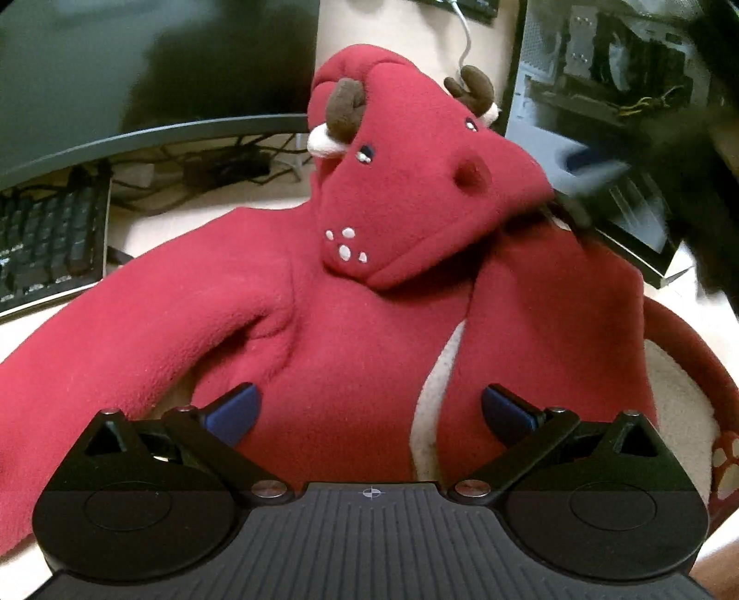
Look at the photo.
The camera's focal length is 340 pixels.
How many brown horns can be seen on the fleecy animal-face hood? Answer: Two brown horns.
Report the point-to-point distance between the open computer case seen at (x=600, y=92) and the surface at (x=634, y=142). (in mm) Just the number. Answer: 77
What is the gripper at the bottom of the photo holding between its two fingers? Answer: Nothing; its fingers are open.
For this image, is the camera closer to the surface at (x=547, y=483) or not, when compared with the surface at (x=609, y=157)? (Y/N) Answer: Y
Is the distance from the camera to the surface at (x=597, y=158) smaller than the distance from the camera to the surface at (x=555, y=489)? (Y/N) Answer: N
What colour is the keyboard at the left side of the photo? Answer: The keyboard is black.
